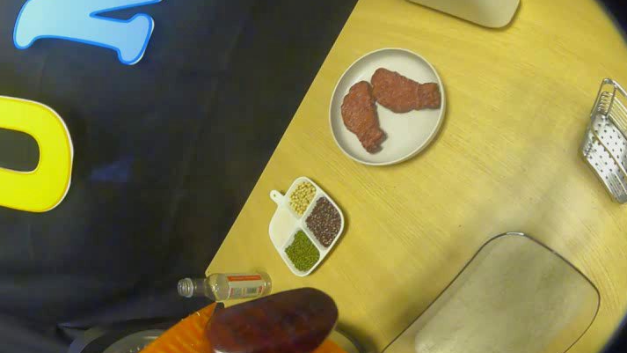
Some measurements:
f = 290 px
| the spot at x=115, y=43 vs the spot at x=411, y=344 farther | The spot at x=115, y=43. |
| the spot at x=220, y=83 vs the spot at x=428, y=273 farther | The spot at x=220, y=83. |
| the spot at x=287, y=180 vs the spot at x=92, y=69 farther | The spot at x=287, y=180. |
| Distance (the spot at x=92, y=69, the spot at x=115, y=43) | 72 millimetres. |
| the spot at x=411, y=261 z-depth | 360 millimetres. |
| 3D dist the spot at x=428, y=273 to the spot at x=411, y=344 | 119 millimetres. |
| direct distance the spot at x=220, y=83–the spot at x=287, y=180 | 269 millimetres. |
